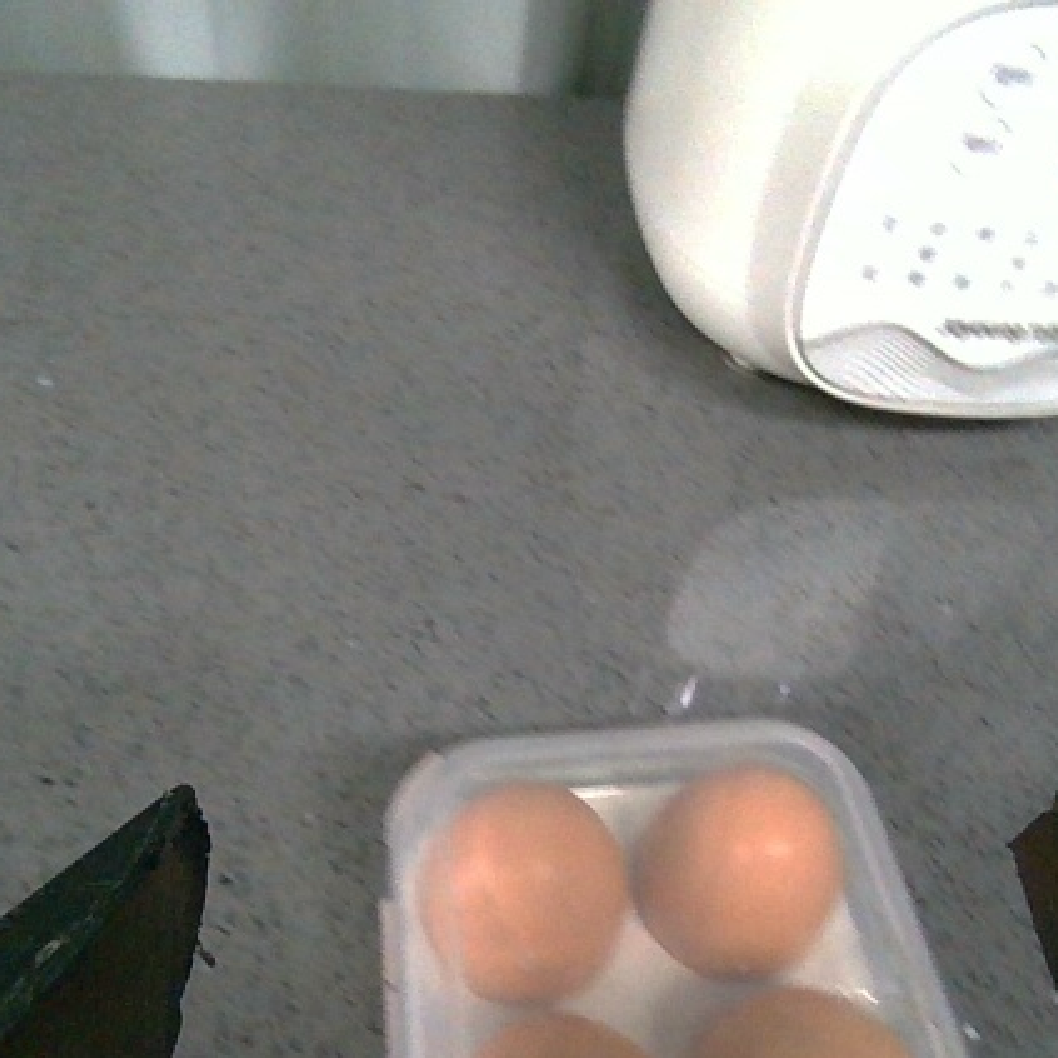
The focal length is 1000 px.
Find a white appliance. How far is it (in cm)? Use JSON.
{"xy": [921, 206], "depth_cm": 29.3}
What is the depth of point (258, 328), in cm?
37.9
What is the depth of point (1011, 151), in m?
0.281
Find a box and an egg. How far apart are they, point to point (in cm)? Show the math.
Box: pixel (866, 956), depth: about 18.9 cm
Egg: pixel (739, 861), depth: about 19.6 cm
Gap in the image plane: about 2.8 cm
Depth gap = 19.6 - 18.9 = 0.7 cm
Distance = sqrt(gap in the image plane^2 + depth gap^2) = sqrt(2.8^2 + 0.7^2) = 2.9 cm
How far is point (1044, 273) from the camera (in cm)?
31.2
